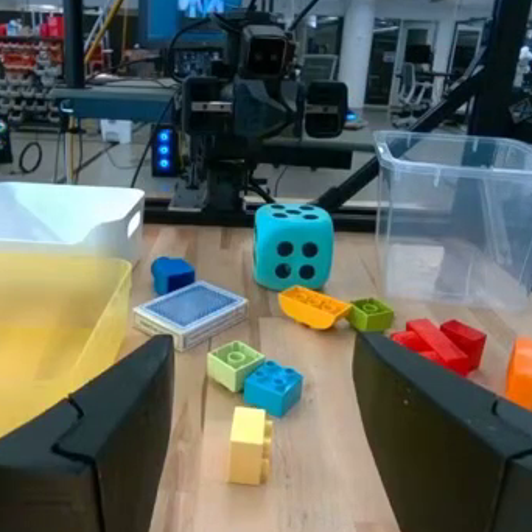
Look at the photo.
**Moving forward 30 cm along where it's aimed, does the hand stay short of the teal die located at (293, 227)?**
Yes

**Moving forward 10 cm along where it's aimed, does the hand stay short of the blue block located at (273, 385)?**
Yes

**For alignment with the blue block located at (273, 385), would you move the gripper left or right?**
Right

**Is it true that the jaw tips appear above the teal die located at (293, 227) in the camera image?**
No

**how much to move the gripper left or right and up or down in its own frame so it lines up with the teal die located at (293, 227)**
Right by 6.0 cm, down by 8.8 cm

